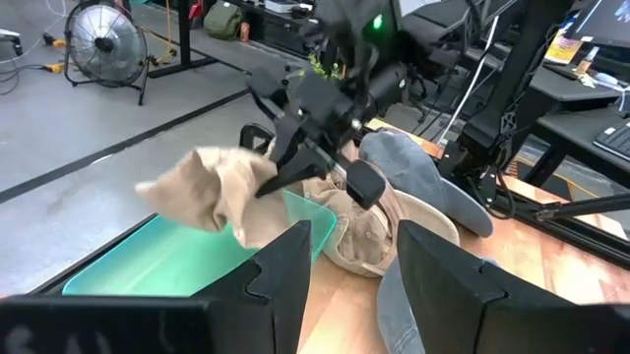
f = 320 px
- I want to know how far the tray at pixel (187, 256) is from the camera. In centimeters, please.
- 41.5 centimetres
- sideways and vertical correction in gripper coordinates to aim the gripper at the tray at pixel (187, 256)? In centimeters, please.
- left: 18.2 centimetres; down: 18.0 centimetres
